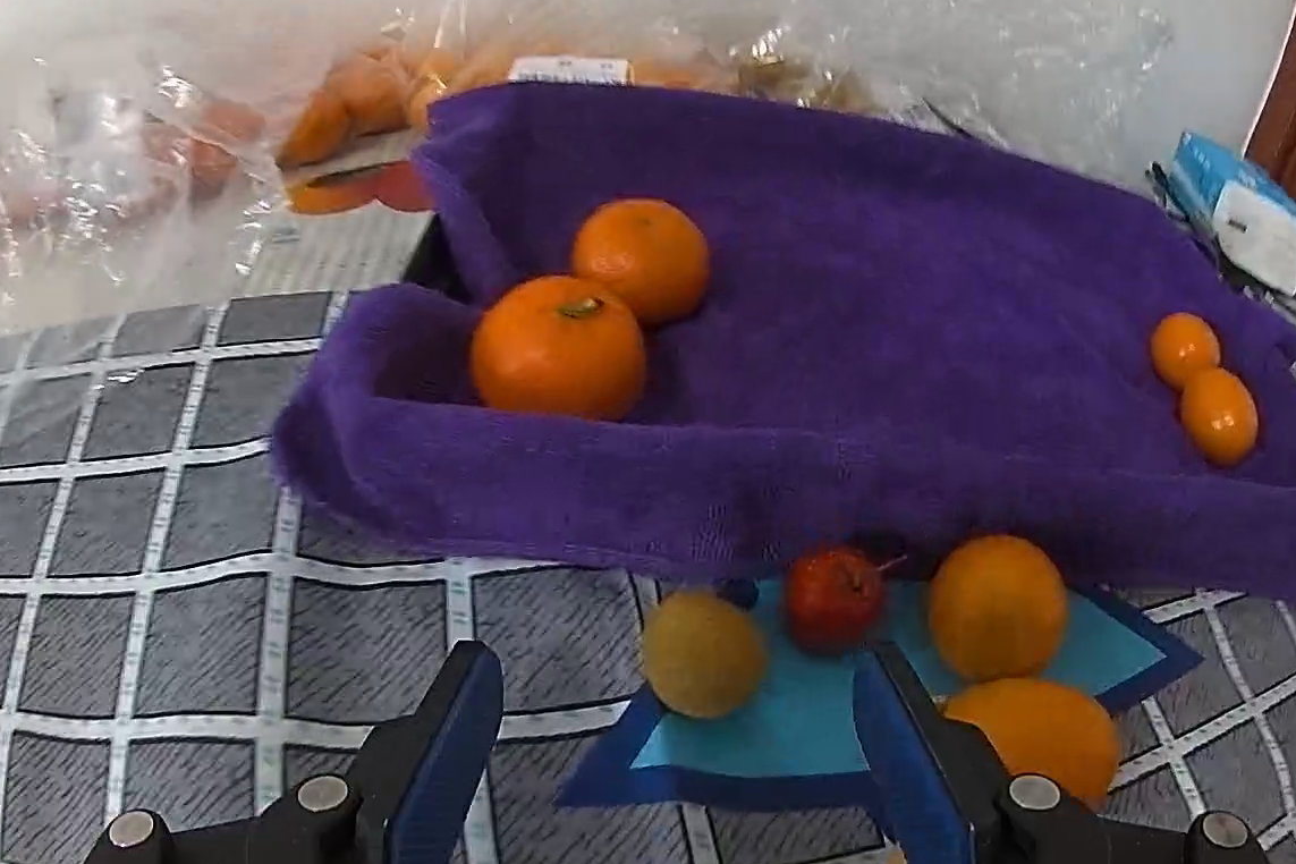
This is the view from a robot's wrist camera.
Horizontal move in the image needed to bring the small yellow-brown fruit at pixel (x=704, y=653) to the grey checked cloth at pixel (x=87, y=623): left.
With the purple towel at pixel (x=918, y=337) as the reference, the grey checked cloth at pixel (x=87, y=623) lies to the left in the picture.
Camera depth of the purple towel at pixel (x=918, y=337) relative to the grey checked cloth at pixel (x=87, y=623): farther.
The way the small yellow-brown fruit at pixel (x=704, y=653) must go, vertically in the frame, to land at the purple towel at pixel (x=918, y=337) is up.
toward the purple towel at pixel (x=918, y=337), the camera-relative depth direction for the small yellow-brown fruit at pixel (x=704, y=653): farther
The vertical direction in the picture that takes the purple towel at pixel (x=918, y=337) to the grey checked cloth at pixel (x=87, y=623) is down.
